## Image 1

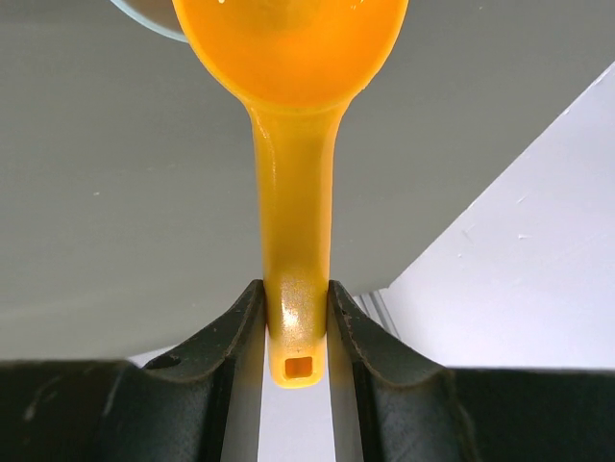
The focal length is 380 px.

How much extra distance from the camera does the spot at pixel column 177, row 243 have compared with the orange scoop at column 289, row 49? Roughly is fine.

22 cm.

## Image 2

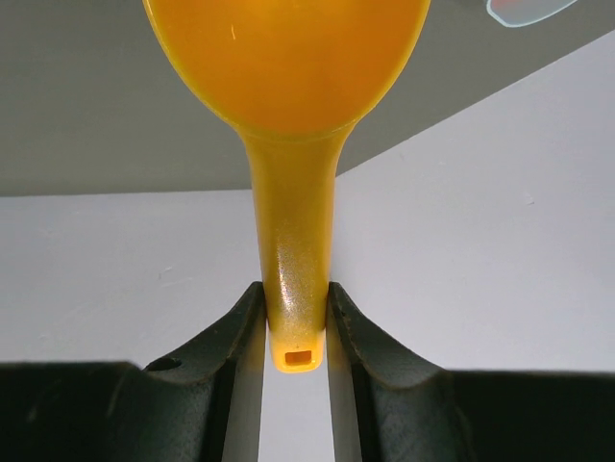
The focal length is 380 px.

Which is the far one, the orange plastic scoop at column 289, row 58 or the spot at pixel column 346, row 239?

The spot at pixel column 346, row 239.

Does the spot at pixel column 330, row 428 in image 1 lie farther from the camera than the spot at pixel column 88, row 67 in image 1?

Yes.

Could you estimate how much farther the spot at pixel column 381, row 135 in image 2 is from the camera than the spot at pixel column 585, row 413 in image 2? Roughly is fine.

58 cm.

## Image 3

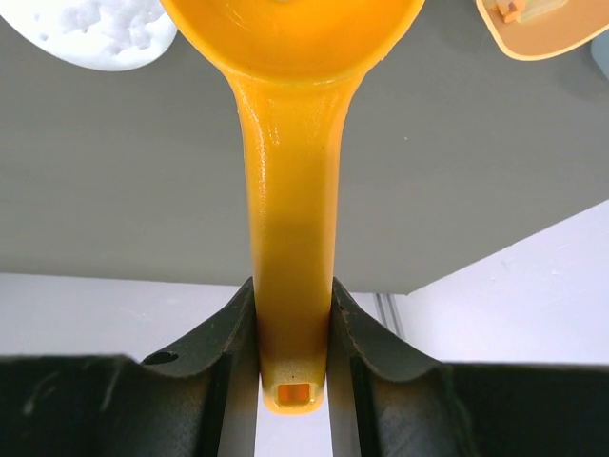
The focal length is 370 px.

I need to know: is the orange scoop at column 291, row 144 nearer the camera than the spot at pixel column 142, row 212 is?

Yes.

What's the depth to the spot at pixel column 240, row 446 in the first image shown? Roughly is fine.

8 cm.

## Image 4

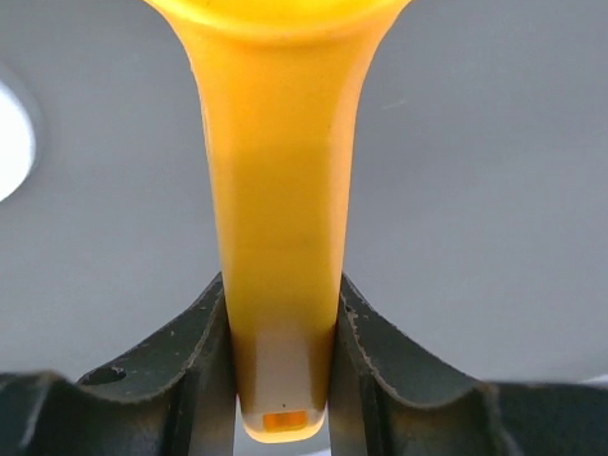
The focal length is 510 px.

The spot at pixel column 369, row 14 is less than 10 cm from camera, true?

Yes.

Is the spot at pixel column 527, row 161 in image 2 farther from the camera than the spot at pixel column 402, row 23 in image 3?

Yes.

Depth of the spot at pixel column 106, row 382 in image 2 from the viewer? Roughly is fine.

3 cm.

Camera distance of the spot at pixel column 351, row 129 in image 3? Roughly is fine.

29 cm.

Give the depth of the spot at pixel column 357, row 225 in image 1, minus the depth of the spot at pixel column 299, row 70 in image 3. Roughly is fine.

31 cm.

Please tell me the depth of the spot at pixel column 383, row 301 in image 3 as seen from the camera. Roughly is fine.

78 cm.

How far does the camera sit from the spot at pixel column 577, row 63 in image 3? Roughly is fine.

27 cm.

